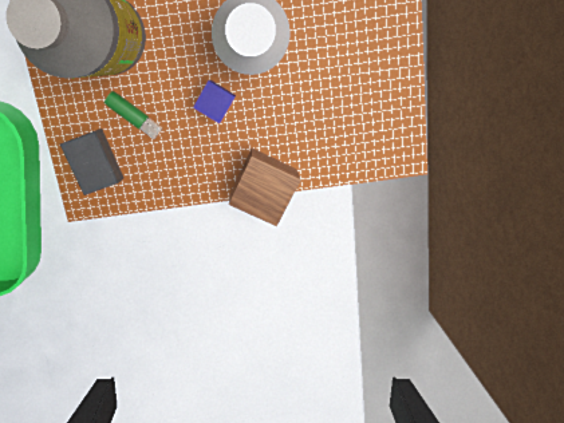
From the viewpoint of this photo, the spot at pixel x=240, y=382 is 51.4 cm away.
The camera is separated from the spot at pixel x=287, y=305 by 49.2 cm.
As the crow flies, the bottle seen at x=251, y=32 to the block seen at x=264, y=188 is 14.1 cm.
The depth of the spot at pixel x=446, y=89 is 104.9 cm.
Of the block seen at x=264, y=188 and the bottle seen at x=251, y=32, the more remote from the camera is the block.
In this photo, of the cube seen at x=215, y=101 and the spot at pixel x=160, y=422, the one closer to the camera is the cube seen at x=215, y=101.
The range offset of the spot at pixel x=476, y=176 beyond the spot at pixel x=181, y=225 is 48.7 cm.
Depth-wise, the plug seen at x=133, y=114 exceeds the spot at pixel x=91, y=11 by 11.7 cm.
